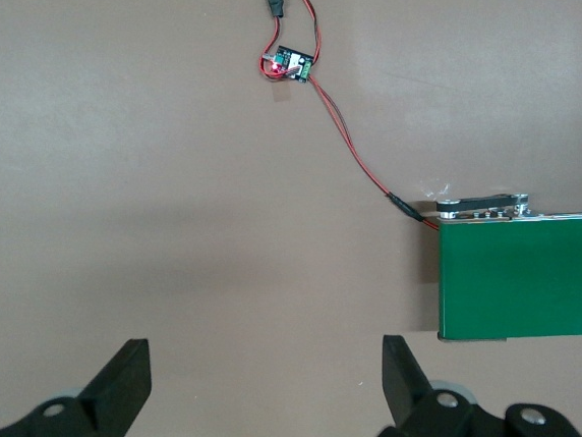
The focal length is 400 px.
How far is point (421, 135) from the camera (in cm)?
52.9
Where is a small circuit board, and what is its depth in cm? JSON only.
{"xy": [288, 59], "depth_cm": 51.1}
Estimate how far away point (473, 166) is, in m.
0.531
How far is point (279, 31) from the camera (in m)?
0.519
